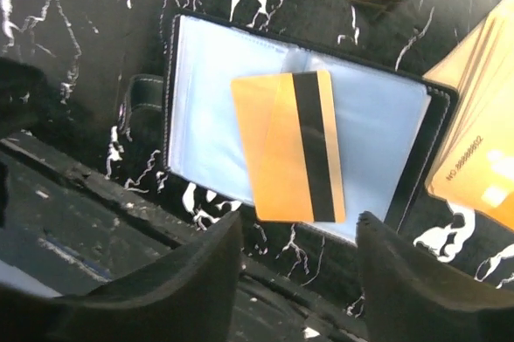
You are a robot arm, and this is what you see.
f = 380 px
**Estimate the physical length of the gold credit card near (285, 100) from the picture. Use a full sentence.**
Lengthwise, the gold credit card near (285, 100) comes in at around 84 millimeters.

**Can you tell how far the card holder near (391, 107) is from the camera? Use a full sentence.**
From the lens, the card holder near (391, 107) is about 182 millimeters away.

